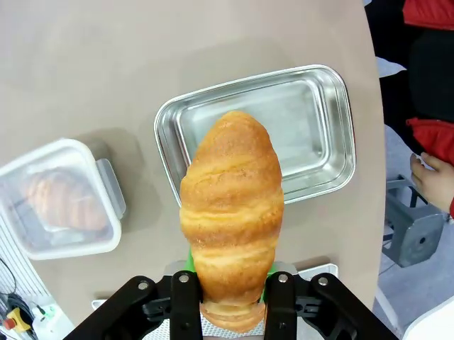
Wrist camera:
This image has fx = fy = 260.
[request] narrower than 0.9 inches, the golden croissant located at x=233, y=213? True or false?
[reply] False.
